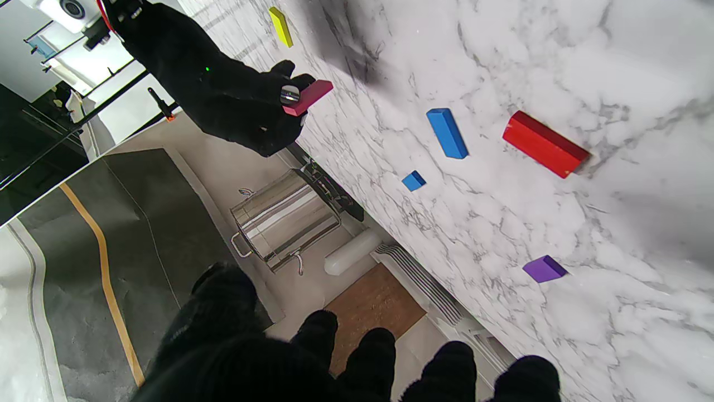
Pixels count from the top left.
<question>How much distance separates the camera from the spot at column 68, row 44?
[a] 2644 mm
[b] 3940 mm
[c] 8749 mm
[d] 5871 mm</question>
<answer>b</answer>
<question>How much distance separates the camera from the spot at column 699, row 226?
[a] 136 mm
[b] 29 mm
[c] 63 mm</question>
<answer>a</answer>
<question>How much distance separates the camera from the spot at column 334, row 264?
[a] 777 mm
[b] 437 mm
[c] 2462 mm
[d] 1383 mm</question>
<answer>a</answer>
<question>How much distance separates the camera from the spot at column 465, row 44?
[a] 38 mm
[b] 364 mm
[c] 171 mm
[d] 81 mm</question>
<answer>c</answer>
